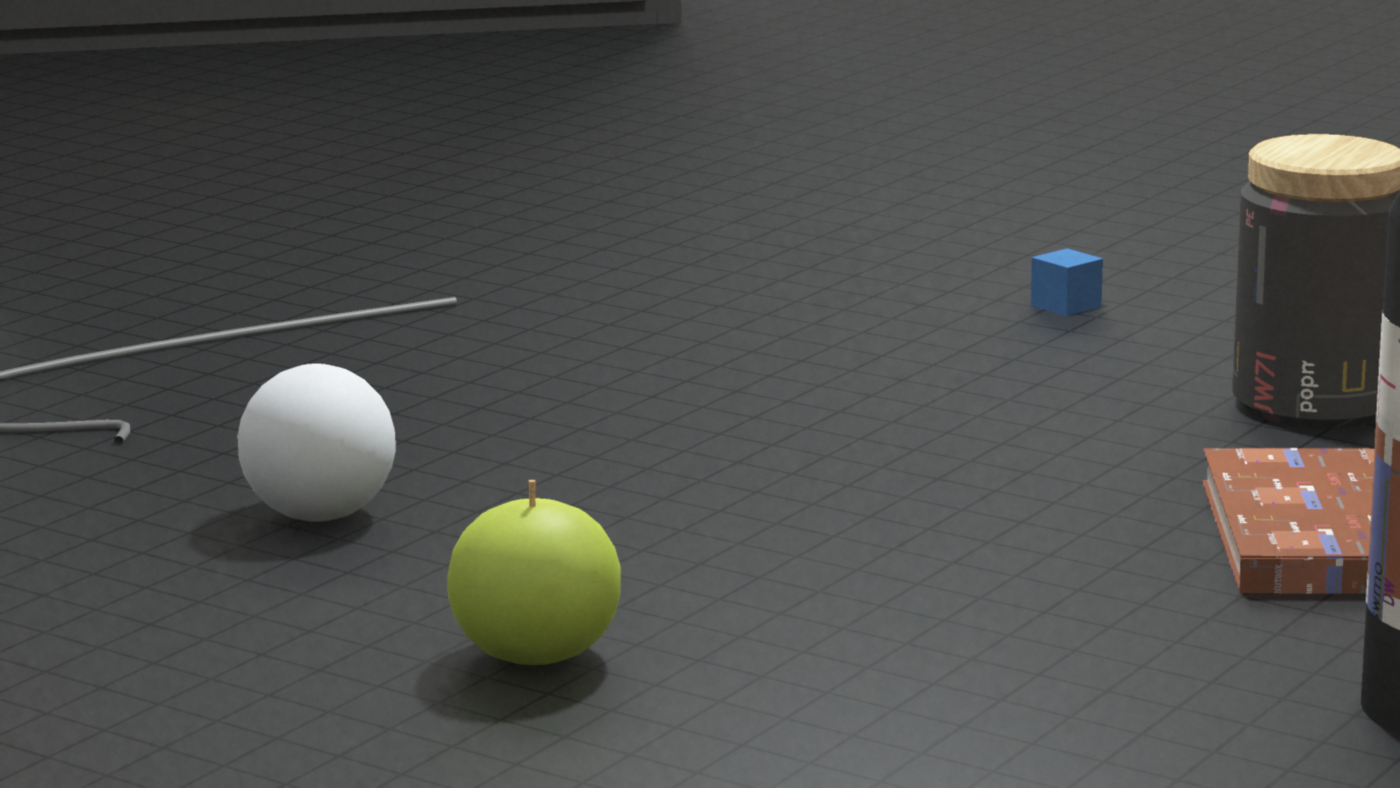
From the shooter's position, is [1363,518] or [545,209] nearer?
[1363,518]

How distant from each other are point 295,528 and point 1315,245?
0.473m

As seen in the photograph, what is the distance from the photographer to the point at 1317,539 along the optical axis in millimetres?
1368

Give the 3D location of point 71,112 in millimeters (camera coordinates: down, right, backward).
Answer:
(-181, -405, -2182)

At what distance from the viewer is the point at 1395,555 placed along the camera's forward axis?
120.4cm

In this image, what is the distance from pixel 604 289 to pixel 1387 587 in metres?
0.653

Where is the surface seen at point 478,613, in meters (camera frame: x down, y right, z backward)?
(0.082, -0.083, -1.263)

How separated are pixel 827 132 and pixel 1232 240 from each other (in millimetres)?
338

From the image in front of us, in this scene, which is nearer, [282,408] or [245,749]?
[245,749]

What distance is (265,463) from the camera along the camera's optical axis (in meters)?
1.411

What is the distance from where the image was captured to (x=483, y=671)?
1283 mm

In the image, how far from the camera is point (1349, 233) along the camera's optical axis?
151.8 cm

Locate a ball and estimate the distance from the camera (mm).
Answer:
(316, 442), 1404 mm

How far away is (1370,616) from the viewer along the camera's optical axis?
4.026 feet

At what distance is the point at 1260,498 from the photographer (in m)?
1.415

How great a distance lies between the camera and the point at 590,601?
126.4 cm

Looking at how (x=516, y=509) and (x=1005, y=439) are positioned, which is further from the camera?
(x=1005, y=439)

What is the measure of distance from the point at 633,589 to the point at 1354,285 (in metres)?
0.383

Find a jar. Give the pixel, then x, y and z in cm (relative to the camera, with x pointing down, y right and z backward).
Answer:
(1313, 278), at (-5.2, 27.6, -152.6)
